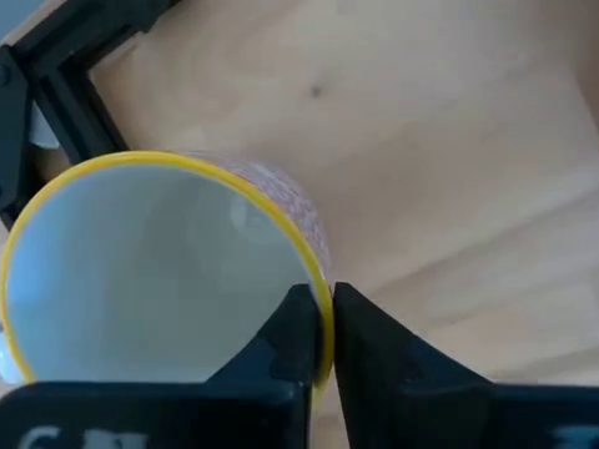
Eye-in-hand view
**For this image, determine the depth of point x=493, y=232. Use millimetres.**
180

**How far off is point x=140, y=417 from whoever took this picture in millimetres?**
35

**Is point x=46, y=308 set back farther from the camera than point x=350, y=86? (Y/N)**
N

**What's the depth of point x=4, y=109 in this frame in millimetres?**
184

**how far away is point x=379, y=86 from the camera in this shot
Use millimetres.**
173

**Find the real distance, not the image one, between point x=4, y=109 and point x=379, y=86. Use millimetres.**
174

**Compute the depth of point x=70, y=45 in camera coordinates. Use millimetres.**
179

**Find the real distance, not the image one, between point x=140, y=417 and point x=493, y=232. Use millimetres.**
176

